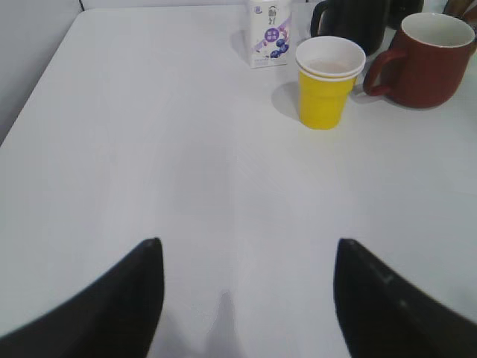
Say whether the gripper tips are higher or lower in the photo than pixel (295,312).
The gripper tips are higher in the photo.

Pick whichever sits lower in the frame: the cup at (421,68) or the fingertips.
In the frame, the fingertips appear lower than the cup at (421,68).

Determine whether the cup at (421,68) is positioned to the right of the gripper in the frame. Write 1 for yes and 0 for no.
1

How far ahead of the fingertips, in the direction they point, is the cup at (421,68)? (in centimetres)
About 31.9 cm along the axis.

